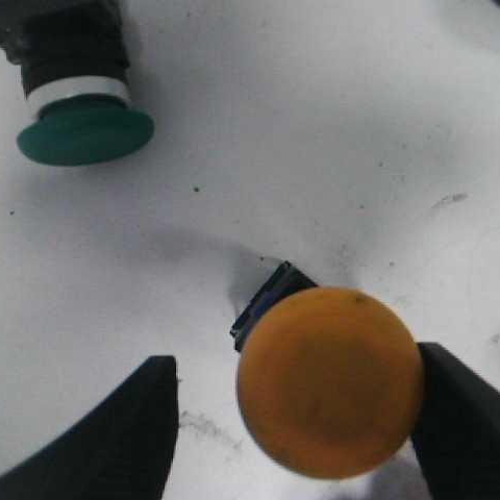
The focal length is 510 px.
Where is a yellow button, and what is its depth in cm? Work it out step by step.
Pixel: (329, 382)
Edges: (287, 468), (357, 290)
Size in the image = sqrt((357 - 287)^2 + (468 - 290)^2) = 191 px
Actual size: about 3.9 cm
Depth = focal length * actual size / size in the image = 510 * 3.9 / 191 = 10.4 cm
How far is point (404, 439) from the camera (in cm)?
10.7
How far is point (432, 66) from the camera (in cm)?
18.9
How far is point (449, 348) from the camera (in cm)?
18.9
